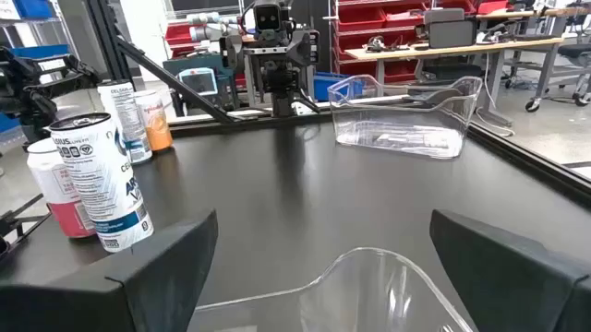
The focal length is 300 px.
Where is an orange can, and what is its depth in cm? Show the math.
Location: (149, 100)
Edges: (145, 90), (161, 149)
Size in the image = sqrt((161 - 145)^2 + (149 - 90)^2) = 61 px
Real size: about 12.6 cm
Depth = focal length * real size / size in the image = 300 * 12.6 / 61 = 62.0 cm
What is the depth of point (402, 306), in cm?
26.0
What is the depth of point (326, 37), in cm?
267.3
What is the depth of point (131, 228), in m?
0.348
